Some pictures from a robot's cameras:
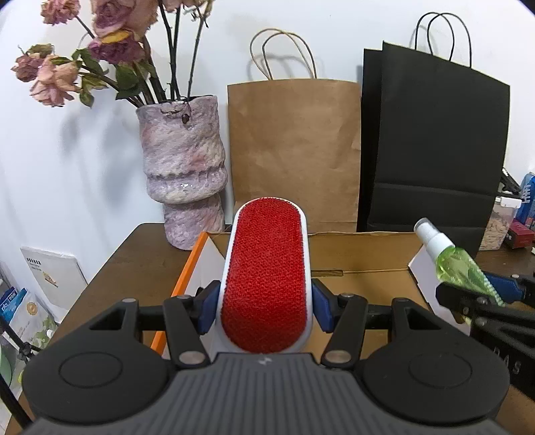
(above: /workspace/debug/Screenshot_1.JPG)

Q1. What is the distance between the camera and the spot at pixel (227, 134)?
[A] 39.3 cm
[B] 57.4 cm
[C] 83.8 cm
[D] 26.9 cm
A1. [A]

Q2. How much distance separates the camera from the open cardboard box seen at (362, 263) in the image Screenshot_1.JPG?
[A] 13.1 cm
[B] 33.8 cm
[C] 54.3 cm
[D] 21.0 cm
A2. [B]

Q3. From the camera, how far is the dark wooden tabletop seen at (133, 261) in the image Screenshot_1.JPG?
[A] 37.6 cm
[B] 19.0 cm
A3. [A]

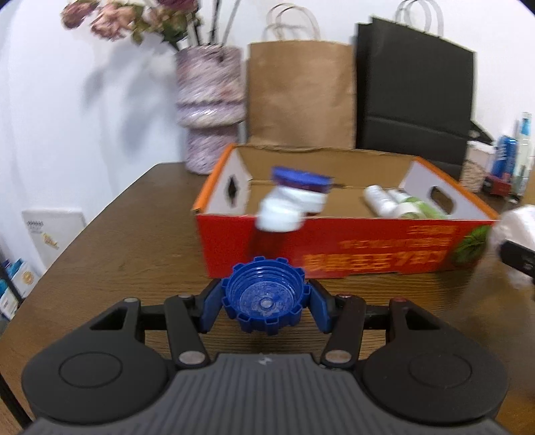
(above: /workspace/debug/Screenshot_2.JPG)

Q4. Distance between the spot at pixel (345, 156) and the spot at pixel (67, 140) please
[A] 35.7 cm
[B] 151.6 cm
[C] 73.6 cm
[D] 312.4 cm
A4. [C]

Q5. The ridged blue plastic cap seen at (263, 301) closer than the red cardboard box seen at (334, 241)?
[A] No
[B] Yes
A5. [B]

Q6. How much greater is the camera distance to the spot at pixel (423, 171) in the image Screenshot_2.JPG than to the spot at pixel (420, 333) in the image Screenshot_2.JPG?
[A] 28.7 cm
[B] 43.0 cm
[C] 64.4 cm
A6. [A]

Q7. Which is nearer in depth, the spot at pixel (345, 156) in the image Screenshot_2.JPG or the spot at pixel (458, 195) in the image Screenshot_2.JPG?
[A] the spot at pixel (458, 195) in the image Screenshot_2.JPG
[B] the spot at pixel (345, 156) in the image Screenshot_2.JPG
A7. [A]

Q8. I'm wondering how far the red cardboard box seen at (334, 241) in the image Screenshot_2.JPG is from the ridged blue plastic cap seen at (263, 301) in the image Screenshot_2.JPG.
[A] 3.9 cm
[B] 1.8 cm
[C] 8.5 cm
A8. [C]

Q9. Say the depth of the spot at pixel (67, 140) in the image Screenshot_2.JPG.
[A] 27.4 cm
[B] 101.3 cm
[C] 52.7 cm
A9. [C]

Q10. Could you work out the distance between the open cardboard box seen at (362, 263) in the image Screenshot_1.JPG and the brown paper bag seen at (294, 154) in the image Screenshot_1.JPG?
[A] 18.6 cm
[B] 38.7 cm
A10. [A]

